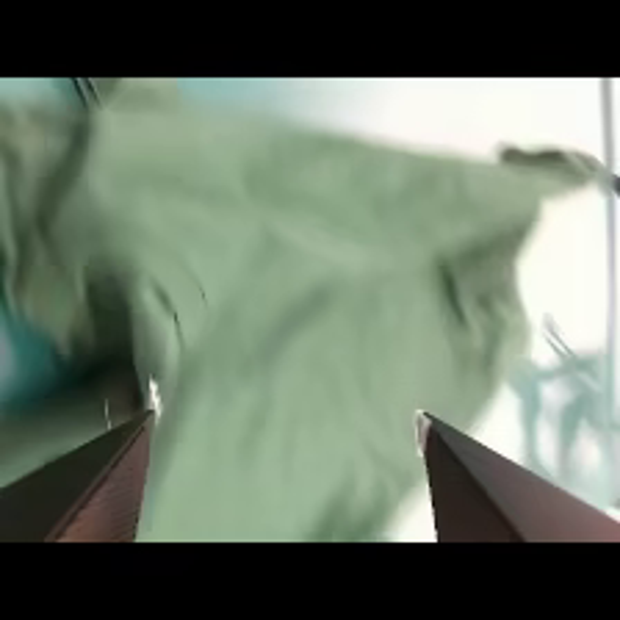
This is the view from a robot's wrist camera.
Q: What's the camera depth reading for the spot at pixel (x=31, y=150)? Use a full sentence.
A: Along the camera's viewing axis, the spot at pixel (x=31, y=150) is 10.6 inches out.
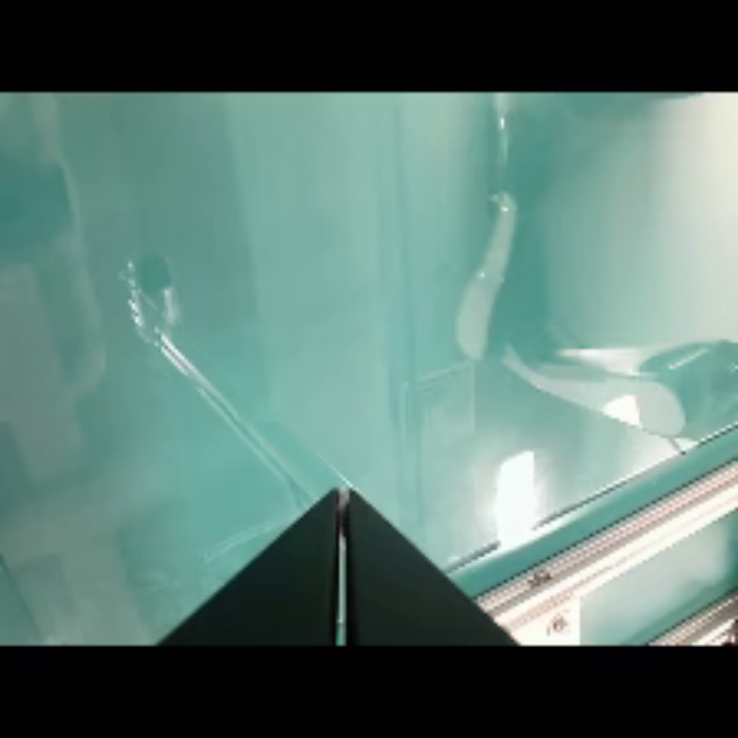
Q: What's the camera depth reading for the spot at pixel (x=733, y=541)? Use a full sentence.
A: Along the camera's viewing axis, the spot at pixel (x=733, y=541) is 21.9 inches out.
